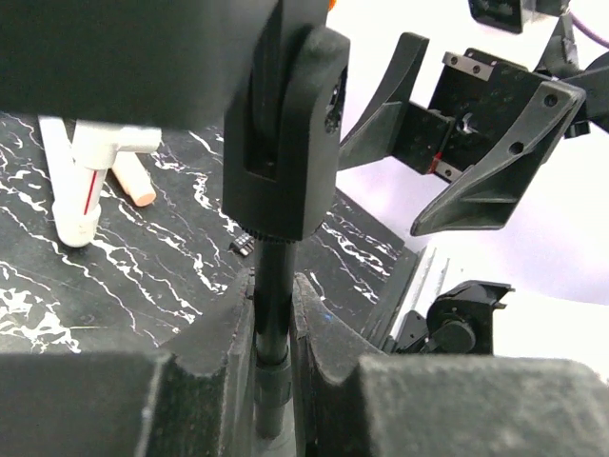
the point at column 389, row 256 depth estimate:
66.0 cm
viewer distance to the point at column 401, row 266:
66.1 cm
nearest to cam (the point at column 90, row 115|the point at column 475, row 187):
The point at column 90, row 115
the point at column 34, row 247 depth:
36.8 cm
